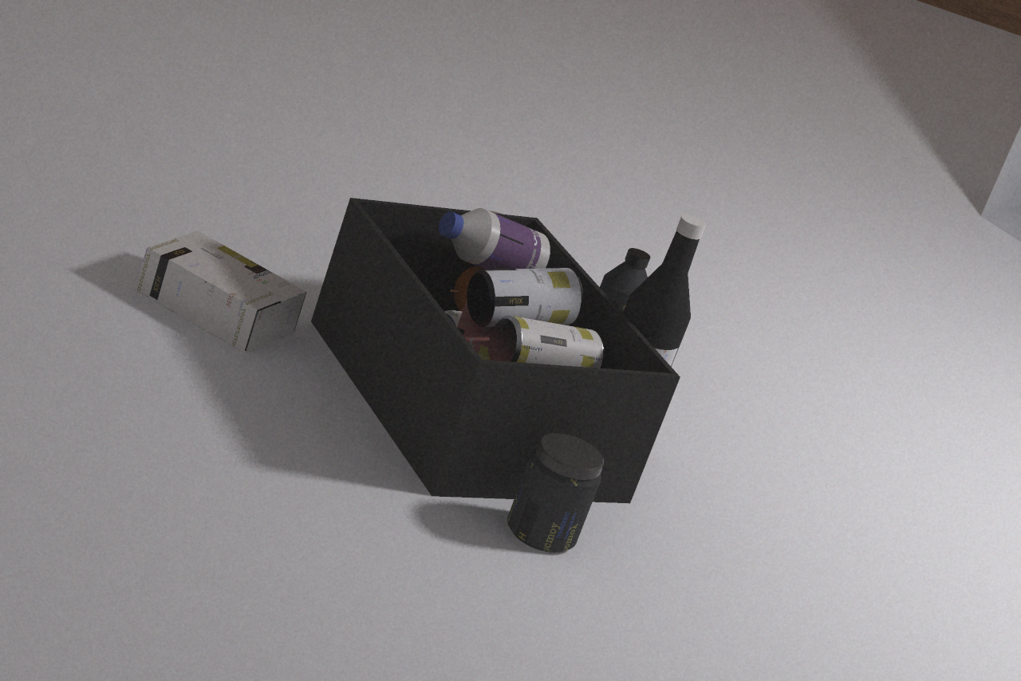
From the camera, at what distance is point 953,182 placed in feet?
13.595

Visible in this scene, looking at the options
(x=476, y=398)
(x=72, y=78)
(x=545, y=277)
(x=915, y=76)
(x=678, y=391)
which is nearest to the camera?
(x=476, y=398)

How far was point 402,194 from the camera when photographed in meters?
3.270

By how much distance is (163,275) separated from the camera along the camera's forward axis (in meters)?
2.715

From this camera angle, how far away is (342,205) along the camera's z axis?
10.386 ft

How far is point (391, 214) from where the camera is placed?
9.104ft

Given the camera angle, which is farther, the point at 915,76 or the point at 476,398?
the point at 915,76

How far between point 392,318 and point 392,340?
0.025m

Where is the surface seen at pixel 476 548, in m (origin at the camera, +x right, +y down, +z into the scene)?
(-0.036, 0.220, 2.460)

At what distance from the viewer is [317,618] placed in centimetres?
224.3

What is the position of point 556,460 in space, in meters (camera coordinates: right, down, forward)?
(0.049, 0.127, 2.455)

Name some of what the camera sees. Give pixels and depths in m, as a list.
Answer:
- jar (556,493): 2.463 m
- bottle (494,241): 2.745 m

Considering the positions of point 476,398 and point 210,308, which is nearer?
point 476,398

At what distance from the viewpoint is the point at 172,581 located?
222.0 centimetres

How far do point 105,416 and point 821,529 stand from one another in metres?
0.864

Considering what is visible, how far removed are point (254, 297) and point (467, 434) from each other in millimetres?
345

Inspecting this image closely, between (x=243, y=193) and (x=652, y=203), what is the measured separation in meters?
0.735

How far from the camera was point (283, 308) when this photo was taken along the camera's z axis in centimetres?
271.6
